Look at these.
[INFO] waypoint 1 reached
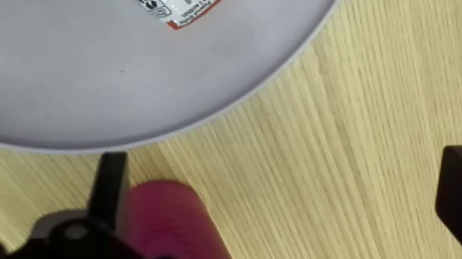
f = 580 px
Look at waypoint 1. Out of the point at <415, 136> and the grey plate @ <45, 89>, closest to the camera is the grey plate @ <45, 89>.
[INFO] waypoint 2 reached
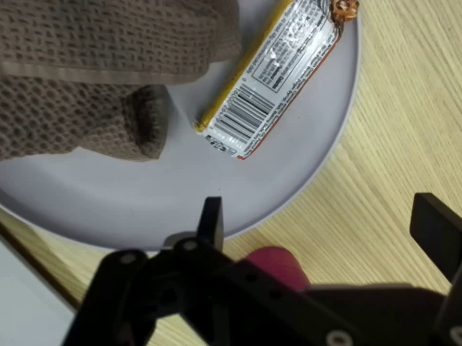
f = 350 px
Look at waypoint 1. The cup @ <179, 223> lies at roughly two hundred ninety-five millimetres from the camera.
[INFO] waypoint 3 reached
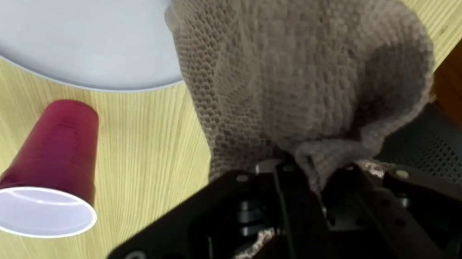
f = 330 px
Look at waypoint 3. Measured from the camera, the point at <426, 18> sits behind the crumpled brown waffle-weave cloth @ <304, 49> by one hundred ninety millimetres.
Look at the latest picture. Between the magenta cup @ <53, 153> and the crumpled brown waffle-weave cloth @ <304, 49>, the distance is two hundred sixty-two millimetres.
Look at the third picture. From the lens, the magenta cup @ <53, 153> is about three hundred four millimetres away.
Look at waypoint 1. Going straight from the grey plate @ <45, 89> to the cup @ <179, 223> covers ninety-six millimetres.
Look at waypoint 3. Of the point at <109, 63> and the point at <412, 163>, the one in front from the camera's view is the point at <109, 63>.
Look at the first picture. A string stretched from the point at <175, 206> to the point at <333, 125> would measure one hundred two millimetres.
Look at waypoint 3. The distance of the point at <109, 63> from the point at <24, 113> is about one hundred twenty-seven millimetres.
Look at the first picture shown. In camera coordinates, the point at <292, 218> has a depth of three hundred sixty-nine millimetres.
